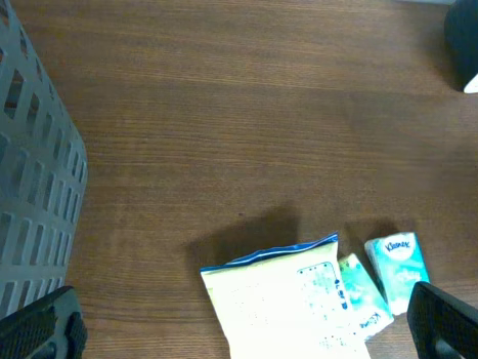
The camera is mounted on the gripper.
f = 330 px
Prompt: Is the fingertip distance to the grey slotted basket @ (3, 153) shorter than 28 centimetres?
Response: Yes.

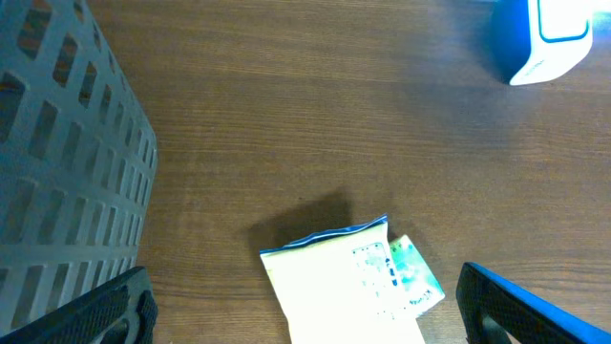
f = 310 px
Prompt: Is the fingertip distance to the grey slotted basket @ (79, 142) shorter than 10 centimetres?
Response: No.

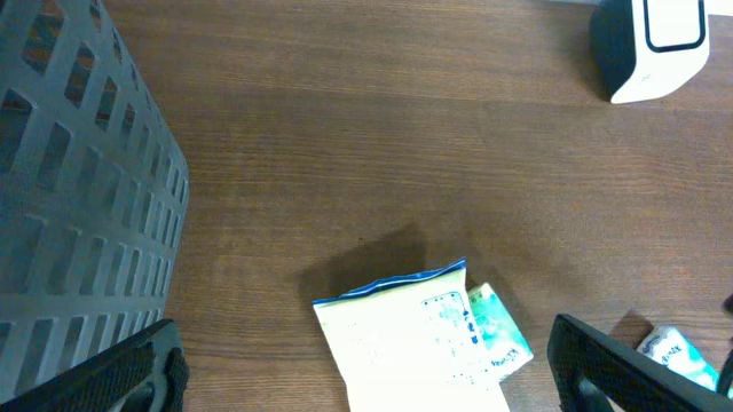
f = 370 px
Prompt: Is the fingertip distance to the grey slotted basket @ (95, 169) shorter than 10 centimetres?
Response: No.

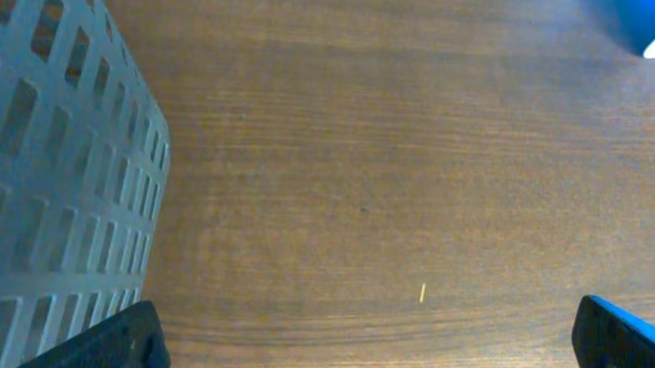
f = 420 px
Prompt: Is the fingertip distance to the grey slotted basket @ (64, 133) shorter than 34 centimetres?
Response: Yes.

